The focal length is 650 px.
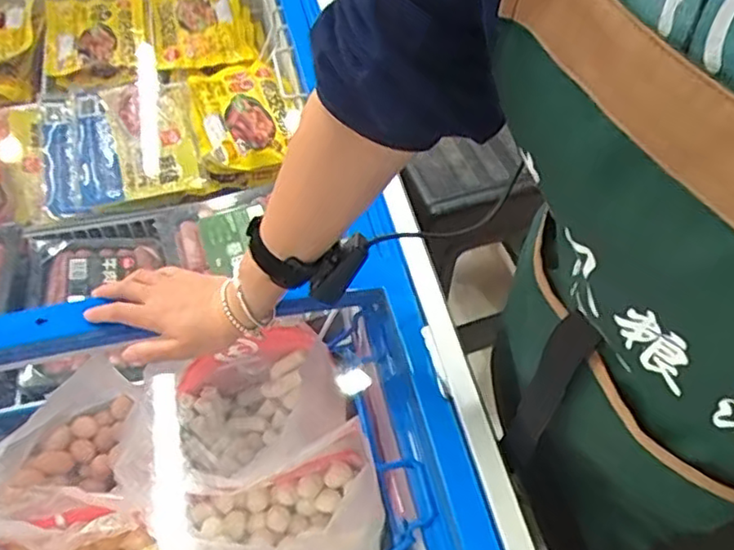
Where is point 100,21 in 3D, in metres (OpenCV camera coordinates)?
(-0.520, -0.493, 1.254)

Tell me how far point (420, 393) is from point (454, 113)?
32.6 cm

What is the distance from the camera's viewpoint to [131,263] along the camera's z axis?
89.8cm

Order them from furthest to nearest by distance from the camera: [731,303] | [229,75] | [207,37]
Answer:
[207,37], [229,75], [731,303]

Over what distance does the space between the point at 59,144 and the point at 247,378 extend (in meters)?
0.49

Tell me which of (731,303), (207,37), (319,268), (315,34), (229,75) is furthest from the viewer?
(207,37)

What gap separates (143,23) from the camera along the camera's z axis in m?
1.27

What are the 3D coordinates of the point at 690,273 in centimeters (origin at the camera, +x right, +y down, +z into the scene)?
(11.8, 0.0, 24.2)

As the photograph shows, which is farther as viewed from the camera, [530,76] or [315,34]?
[315,34]

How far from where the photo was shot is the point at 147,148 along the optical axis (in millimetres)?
2145

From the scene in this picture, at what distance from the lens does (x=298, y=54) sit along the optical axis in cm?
99.4

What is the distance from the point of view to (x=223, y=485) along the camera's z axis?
60.7 cm

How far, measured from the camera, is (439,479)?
1.988 feet

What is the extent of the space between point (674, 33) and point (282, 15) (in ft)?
3.12

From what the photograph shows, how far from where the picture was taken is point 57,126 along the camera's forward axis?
102.4cm

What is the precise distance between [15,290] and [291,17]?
0.60 meters

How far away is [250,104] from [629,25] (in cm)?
85.4

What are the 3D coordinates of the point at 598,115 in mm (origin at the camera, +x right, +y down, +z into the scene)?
(92, -63, 261)

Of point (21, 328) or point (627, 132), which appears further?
point (21, 328)

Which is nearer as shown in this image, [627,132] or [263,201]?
[627,132]

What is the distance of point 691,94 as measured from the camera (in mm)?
221

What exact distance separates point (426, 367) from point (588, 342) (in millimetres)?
235

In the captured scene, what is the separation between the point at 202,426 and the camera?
30.87 inches
